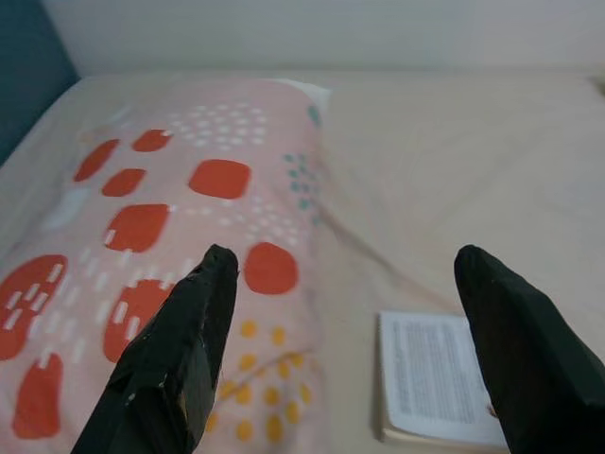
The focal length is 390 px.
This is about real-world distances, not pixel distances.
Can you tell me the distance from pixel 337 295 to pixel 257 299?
18.5cm

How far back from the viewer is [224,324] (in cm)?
9.2

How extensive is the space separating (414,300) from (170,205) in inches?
11.92

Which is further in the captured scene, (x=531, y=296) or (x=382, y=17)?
(x=382, y=17)

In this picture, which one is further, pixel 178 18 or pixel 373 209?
pixel 178 18

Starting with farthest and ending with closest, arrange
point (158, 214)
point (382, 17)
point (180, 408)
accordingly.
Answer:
point (382, 17)
point (158, 214)
point (180, 408)

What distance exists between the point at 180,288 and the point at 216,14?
3.019 ft

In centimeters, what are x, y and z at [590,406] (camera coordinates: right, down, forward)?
(4.4, 2.7, 6.1)

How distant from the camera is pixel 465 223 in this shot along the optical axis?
0.56 meters

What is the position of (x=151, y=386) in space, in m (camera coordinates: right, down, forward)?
(-0.023, 0.024, 0.060)

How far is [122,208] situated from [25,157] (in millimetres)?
541

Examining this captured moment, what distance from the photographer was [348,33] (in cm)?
87.5

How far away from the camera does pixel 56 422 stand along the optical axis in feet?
0.86

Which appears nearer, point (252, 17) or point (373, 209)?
point (373, 209)

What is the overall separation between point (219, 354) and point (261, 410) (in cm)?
21.5

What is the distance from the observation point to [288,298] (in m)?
0.33

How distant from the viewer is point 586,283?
0.49 metres

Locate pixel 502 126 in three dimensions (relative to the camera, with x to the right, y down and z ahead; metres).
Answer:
(0.394, -0.204, 0.773)

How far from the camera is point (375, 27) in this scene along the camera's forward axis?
867mm

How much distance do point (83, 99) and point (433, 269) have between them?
81.7cm

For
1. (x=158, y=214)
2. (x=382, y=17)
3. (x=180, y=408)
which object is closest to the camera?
(x=180, y=408)

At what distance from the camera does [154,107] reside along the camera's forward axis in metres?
0.52

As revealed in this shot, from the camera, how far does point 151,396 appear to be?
2.41 inches
